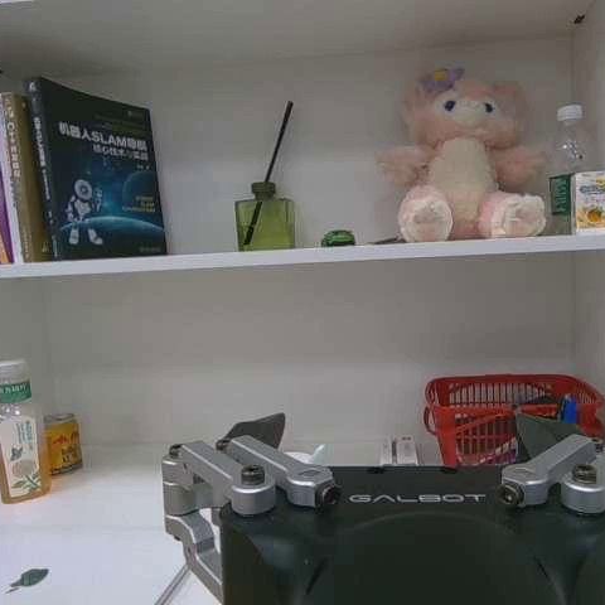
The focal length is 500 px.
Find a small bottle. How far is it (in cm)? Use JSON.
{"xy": [23, 454], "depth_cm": 71.6}
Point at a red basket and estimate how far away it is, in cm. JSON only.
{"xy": [477, 431], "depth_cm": 70.1}
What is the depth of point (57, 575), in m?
0.527
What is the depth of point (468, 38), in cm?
78.2
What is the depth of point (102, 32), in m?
0.706
